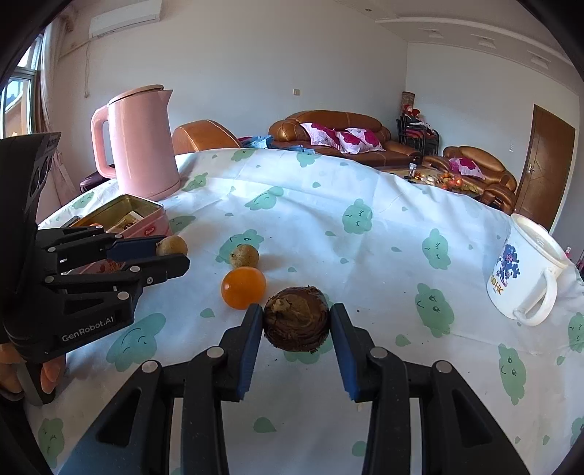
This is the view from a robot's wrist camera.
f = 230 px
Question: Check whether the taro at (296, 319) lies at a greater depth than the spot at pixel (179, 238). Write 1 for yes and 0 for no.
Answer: 0

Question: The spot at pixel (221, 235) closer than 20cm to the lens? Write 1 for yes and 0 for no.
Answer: 0

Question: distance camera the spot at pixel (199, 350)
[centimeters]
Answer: About 15cm from the camera.

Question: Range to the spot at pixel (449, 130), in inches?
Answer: Close to 111in.

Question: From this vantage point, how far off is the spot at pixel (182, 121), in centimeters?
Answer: Depth: 186cm.

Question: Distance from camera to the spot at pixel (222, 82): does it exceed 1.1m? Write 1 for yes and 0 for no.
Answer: 1

